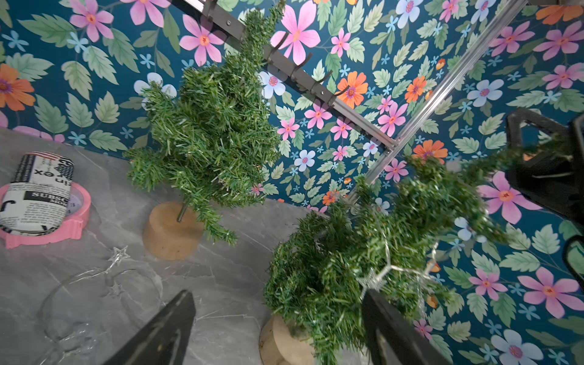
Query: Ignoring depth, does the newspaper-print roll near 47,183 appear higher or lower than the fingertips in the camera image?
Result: higher
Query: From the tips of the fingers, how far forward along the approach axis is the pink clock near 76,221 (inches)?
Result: about 8 in
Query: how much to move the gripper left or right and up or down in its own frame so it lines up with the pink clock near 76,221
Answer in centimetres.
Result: 33 cm to the left, 11 cm down
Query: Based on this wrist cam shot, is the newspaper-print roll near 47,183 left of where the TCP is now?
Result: yes
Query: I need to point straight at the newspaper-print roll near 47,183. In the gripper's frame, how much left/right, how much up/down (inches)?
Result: 14 in to the left, 2 in down
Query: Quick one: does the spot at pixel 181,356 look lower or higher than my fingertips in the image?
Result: lower
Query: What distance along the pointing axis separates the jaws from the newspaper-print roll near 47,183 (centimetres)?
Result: about 21 cm
